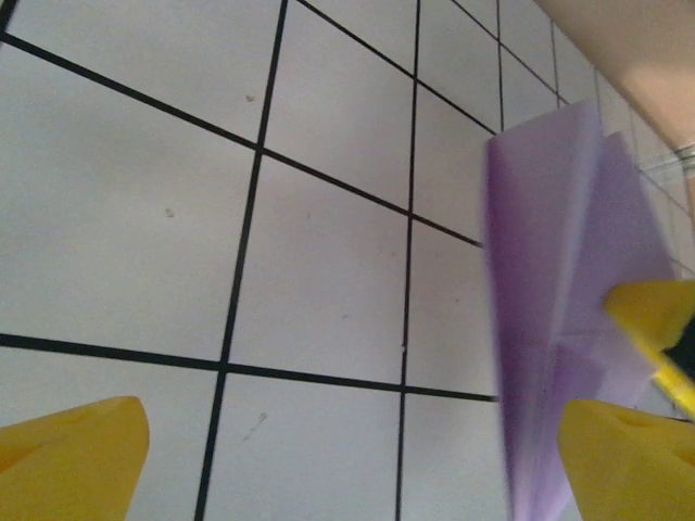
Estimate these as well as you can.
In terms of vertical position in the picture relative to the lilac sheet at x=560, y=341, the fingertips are further down.
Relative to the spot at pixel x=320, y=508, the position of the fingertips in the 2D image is higher.
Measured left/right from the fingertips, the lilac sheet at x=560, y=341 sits 9.2 cm to the right.
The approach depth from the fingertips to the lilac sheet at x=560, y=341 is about 8.4 cm.
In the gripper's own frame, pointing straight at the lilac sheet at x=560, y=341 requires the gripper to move down.
